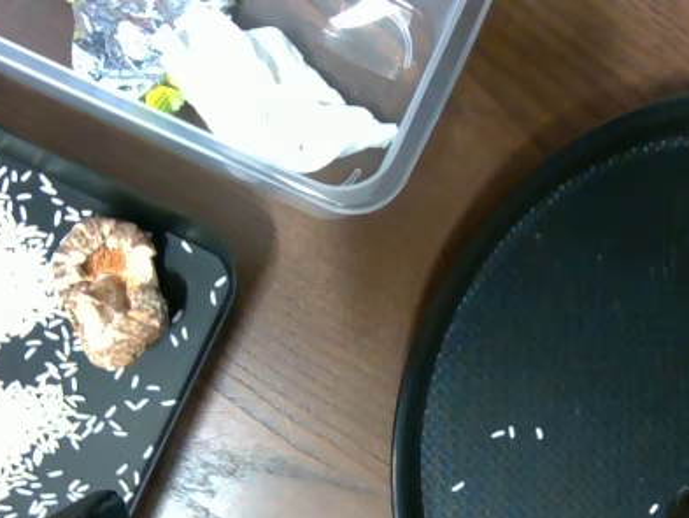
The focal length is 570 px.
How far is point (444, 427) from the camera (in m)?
0.275
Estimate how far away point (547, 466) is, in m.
0.282
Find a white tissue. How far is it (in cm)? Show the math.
Location: (277, 115)
Edges: (226, 145), (299, 55)
Span in pixels = √((299 − 226)² + (145 − 55)²) = 116 px
Physical span ≈ 5.1 cm
Distance = focal length × physical span ÷ span in pixels = 570 × 5.1 ÷ 116 = 25.1 cm
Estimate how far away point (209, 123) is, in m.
0.241
